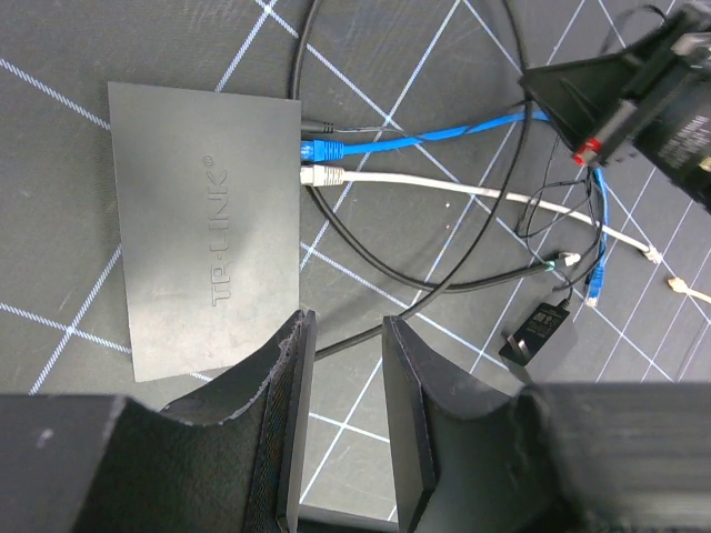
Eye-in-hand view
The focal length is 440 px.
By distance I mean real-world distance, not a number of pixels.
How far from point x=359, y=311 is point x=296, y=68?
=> 17.5 cm
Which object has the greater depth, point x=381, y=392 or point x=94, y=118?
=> point x=381, y=392
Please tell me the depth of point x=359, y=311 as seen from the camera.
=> 33.6 cm
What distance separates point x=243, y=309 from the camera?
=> 26.0 cm
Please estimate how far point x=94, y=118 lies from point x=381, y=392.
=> 27.8 cm
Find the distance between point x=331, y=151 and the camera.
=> 28.2 cm
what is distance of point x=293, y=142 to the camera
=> 25.5 cm
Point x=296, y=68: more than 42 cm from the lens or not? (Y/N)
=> N
